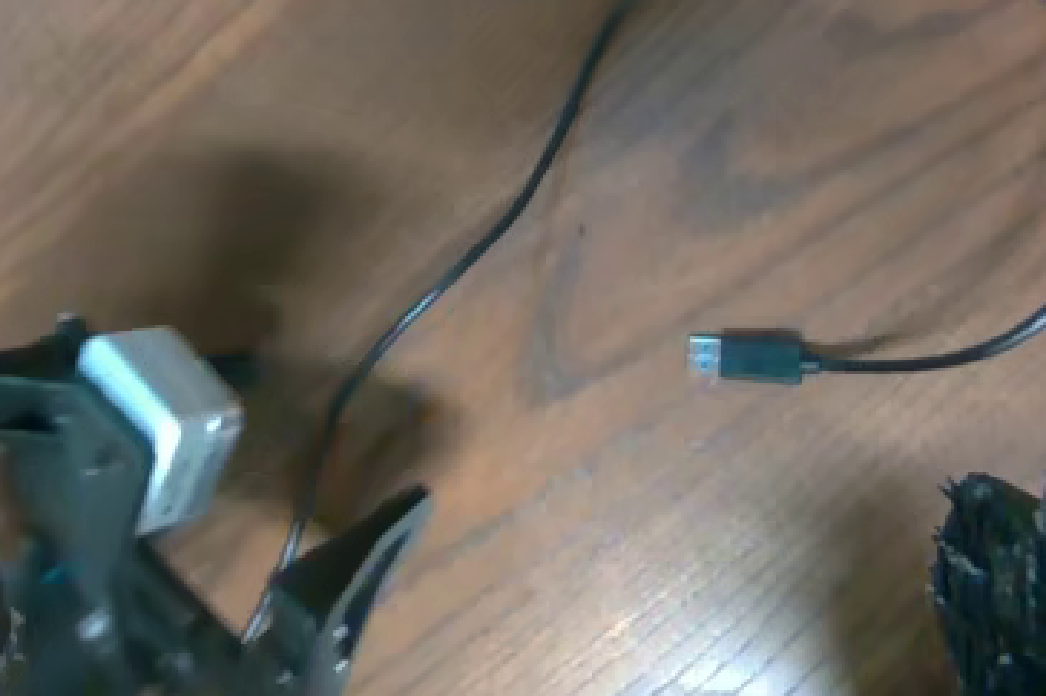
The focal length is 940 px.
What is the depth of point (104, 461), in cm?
23.2
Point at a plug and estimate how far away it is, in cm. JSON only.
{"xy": [742, 355], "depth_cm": 33.4}
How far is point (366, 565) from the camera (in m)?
0.286
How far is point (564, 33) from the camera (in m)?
0.382
